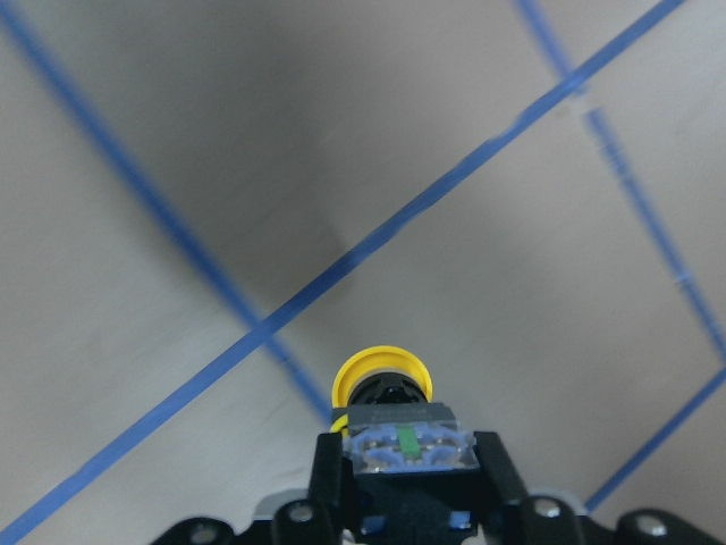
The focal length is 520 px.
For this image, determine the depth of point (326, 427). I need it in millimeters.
317 mm

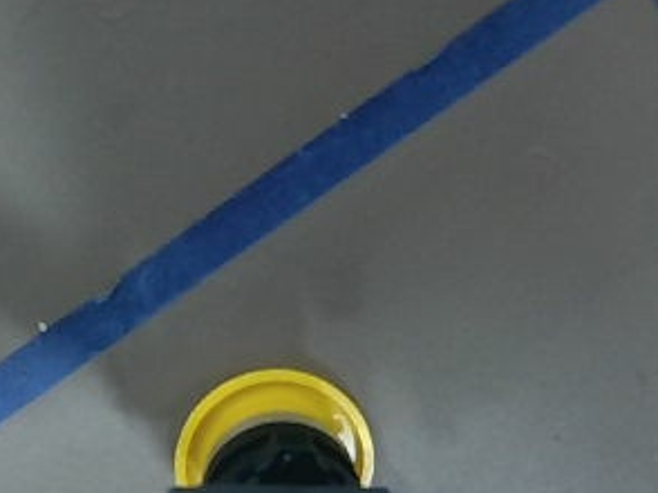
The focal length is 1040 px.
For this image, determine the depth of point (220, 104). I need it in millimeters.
188 mm

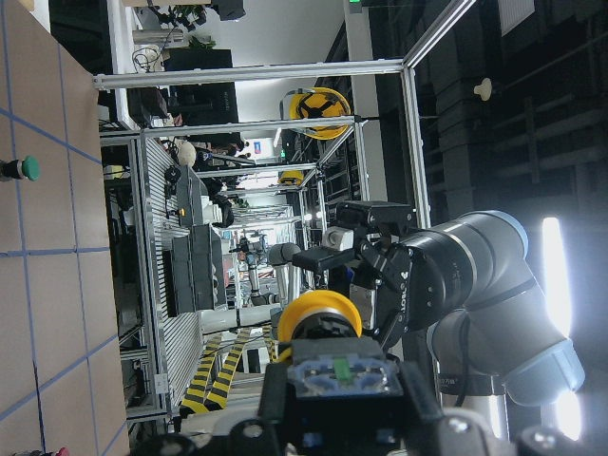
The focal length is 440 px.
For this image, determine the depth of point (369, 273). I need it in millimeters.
288 mm

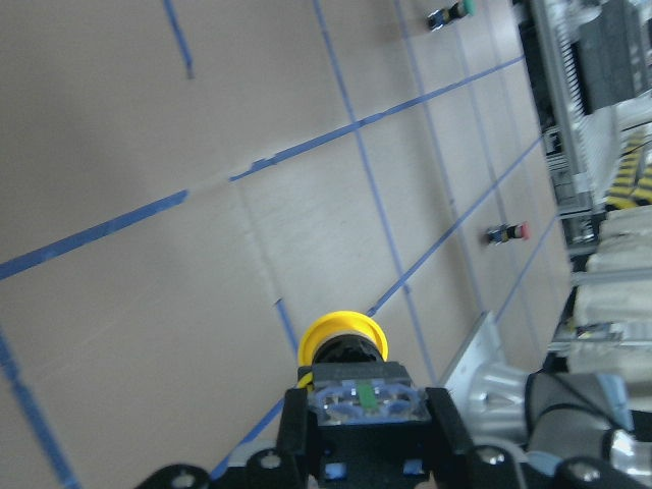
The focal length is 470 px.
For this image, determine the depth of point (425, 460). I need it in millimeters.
133 mm

